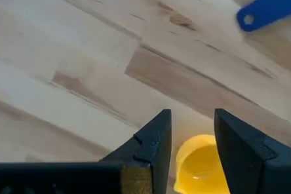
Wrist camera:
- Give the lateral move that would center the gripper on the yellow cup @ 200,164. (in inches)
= right 0.8
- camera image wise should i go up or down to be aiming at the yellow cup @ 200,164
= down
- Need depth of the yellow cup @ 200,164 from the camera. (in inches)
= 10.5
